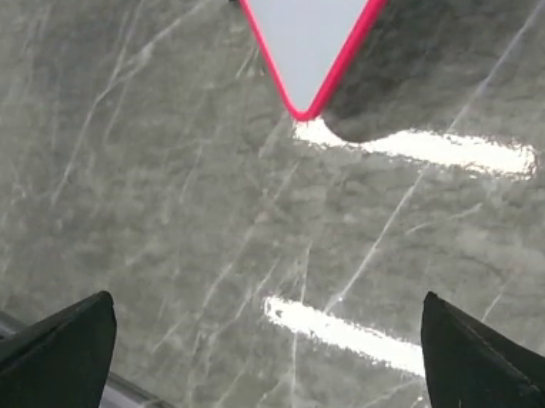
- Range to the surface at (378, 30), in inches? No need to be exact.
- Roughly 14 in.
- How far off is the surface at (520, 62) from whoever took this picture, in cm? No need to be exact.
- Roughly 30 cm.
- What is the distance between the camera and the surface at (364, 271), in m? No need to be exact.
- Roughly 0.34 m.
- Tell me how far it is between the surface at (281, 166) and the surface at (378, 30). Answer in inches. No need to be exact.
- Roughly 4 in.
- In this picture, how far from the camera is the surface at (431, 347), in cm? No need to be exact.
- Roughly 13 cm.
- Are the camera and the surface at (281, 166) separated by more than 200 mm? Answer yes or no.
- Yes.
